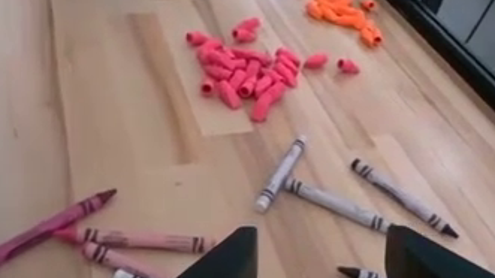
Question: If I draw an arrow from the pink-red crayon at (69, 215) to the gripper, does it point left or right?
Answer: right

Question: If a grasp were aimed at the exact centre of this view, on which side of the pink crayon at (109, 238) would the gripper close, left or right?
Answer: right

